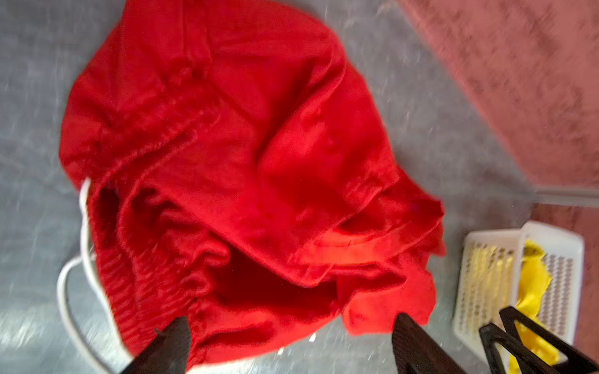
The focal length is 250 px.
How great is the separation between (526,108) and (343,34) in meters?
0.42

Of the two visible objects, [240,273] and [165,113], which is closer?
[165,113]

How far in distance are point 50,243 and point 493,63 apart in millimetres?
651

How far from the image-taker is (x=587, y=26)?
1.160ft

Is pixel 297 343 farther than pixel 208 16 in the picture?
Yes

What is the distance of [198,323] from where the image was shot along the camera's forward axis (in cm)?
20.6

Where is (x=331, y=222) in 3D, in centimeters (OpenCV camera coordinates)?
(3.0, 3.1, 24.1)

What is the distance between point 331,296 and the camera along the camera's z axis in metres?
0.28

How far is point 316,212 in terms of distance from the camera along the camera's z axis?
244 mm

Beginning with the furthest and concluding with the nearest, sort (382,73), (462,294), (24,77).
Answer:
(462,294), (382,73), (24,77)

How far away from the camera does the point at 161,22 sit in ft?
0.68

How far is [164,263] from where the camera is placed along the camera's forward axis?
0.673 feet

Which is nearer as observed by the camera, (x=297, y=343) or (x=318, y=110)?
(x=318, y=110)

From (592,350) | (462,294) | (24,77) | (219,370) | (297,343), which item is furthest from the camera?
(592,350)

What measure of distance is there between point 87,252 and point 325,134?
244 mm

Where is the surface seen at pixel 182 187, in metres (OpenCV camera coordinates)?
(-0.099, 0.000, 0.212)

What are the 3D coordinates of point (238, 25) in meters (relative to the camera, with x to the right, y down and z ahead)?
(-0.060, -0.148, 0.245)

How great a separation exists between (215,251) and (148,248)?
2.09 inches

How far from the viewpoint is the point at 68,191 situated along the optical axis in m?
0.20

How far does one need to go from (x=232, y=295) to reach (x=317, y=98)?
0.653 feet

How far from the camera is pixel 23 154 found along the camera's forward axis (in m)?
0.19

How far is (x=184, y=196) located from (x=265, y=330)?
0.13m

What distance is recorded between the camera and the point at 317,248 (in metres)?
0.24
